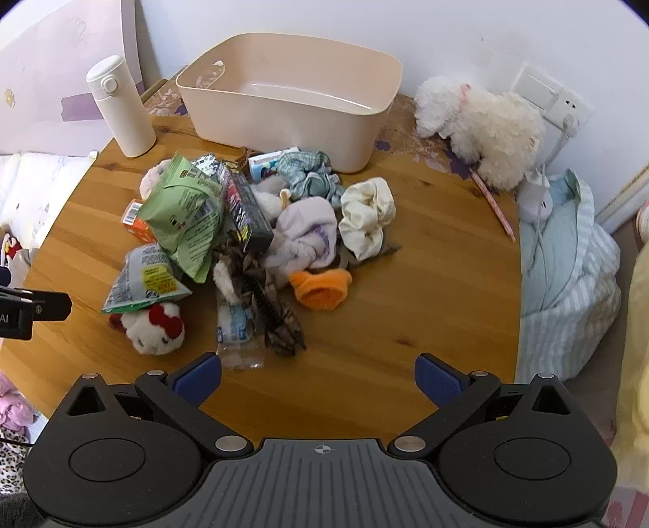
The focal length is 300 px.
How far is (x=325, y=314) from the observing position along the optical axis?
1.073 ft

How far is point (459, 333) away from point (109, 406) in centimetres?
34.5

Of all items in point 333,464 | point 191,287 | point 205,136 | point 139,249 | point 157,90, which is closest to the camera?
point 333,464

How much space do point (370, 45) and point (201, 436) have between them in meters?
0.59

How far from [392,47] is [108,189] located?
0.54 m

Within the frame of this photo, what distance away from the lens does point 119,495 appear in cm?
3.5

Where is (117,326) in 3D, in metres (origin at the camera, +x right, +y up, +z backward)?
(-0.241, -0.046, -0.300)

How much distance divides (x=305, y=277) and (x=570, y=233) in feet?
1.62

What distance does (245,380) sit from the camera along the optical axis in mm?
294

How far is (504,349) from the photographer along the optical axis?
325 mm

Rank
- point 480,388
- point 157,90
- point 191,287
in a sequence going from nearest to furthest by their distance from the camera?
point 480,388 → point 191,287 → point 157,90

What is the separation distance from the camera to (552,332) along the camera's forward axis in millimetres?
432

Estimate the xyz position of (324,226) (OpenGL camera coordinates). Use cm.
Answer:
(0.2, 6.0, -29.9)

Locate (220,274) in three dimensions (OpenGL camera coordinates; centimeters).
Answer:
(-9.7, 1.2, -27.9)

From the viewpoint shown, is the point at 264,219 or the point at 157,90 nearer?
the point at 264,219

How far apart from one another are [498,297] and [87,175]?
0.68 meters

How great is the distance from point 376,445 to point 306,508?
0.072ft

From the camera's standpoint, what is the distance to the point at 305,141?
0.35 meters

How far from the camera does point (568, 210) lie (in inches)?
17.54

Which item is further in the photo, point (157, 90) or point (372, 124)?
point (157, 90)

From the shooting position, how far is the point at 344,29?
1.292 ft

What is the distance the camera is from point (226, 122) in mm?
354

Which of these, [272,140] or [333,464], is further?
[272,140]
